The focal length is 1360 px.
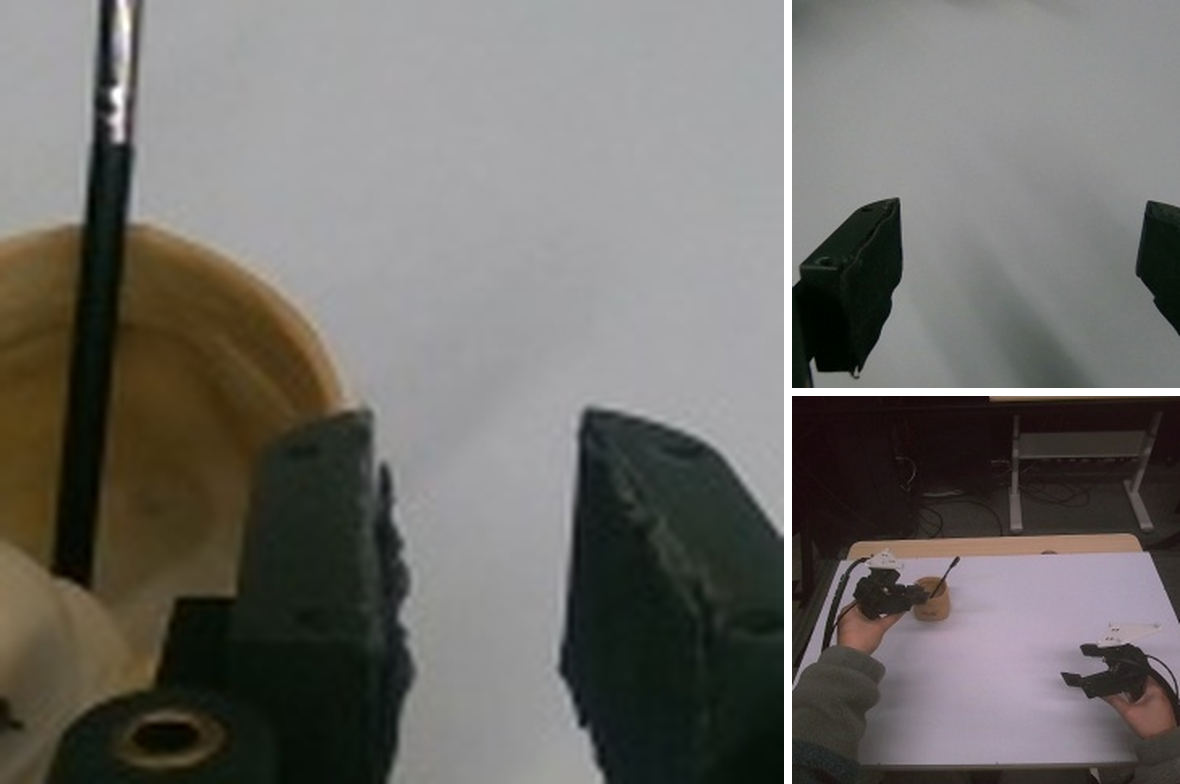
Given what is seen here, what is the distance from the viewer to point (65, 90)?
308mm

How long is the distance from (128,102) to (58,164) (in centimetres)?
12.3

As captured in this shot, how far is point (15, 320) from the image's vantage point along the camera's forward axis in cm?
19.0

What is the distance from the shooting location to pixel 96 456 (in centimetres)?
18.5

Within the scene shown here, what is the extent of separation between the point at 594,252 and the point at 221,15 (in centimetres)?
10.9

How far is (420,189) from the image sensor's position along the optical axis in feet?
0.97

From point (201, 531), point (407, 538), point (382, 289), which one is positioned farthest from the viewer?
point (382, 289)

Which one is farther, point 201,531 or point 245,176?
point 245,176

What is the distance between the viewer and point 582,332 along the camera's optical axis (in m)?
0.28

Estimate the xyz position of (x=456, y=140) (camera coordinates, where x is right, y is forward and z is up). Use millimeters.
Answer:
(14, 305, 56)

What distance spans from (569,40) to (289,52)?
6.6 cm

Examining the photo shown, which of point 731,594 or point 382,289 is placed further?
point 382,289

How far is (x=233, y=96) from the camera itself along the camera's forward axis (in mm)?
309

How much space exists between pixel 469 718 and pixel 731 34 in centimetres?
18.4

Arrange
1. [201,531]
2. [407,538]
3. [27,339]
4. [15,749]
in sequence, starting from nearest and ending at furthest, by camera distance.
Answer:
1. [15,749]
2. [27,339]
3. [201,531]
4. [407,538]

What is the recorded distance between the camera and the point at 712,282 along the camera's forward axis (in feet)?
0.93

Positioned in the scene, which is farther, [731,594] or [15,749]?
[15,749]

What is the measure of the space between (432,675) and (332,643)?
0.522 feet

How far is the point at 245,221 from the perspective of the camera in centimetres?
28.9

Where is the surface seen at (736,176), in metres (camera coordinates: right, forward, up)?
(0.076, 0.302, 0.047)

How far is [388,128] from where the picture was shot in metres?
0.31

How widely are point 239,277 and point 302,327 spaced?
0.01 metres

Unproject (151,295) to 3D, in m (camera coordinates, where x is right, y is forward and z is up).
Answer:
(-0.034, 0.189, 0.013)
